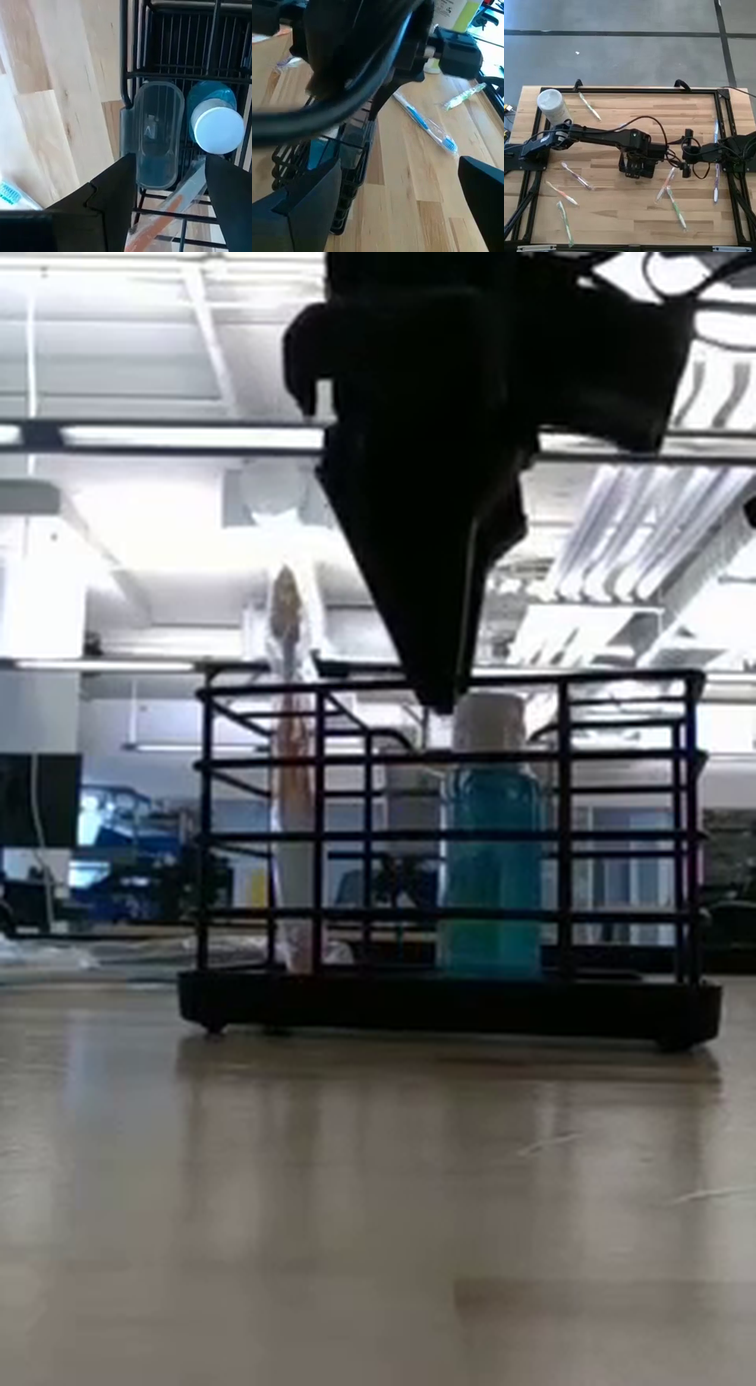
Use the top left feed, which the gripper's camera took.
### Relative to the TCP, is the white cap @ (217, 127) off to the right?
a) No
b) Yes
b

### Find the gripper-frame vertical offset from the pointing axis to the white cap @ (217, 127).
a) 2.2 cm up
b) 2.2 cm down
a

